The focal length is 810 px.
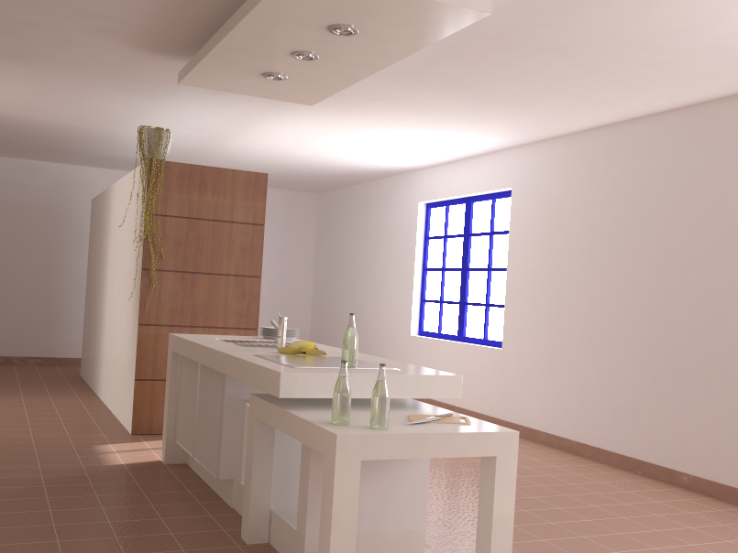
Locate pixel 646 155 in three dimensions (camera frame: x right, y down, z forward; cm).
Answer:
(195, -85, 574)

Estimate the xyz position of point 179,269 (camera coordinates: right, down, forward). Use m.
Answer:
(-1.39, -0.05, 5.96)

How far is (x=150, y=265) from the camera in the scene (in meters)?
5.88

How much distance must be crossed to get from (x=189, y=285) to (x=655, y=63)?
3.49 m

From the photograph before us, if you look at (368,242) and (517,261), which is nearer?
(517,261)

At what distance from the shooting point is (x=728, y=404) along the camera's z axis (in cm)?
497

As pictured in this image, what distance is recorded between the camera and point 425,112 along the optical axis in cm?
606

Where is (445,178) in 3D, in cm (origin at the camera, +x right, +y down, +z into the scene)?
(77, -99, 828)

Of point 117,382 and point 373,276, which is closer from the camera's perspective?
point 117,382

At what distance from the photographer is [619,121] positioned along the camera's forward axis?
5.98 meters

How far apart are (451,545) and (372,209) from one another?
6.46 m

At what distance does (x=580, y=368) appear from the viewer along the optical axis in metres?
6.21

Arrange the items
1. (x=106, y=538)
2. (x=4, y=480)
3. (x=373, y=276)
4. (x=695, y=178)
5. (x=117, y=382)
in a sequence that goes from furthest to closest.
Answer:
(x=373, y=276) > (x=117, y=382) > (x=695, y=178) > (x=4, y=480) > (x=106, y=538)

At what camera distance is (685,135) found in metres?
5.43

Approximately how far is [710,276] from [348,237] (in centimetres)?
580

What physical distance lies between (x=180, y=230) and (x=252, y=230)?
0.55m

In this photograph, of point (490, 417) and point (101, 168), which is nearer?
point (490, 417)

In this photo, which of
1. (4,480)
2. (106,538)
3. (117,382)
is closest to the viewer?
(106,538)

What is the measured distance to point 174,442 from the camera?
4.99 m

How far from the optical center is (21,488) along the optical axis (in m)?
4.19

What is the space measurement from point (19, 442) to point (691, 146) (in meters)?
4.83

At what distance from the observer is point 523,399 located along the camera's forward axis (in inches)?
269

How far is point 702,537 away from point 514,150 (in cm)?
397
